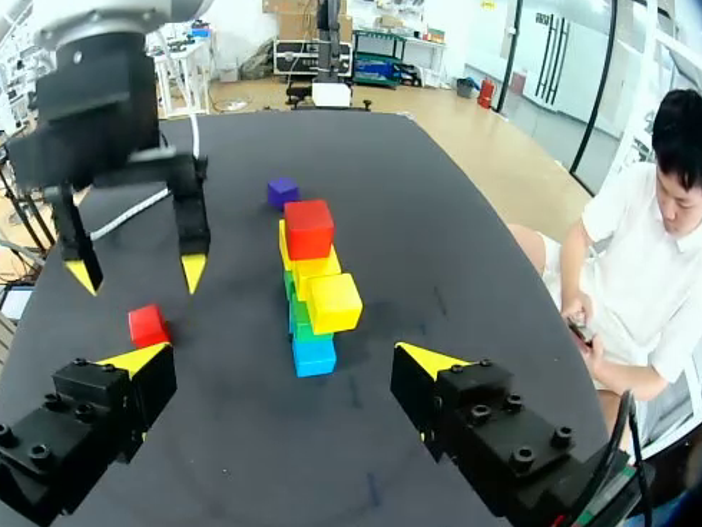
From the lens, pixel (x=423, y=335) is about 28.9 cm away.
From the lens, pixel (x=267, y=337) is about 26.3 cm away.
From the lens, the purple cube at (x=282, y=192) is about 36.6 cm away.
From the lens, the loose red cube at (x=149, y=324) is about 21.6 cm away.
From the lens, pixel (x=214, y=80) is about 313.5 cm away.
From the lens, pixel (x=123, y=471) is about 14.6 cm away.
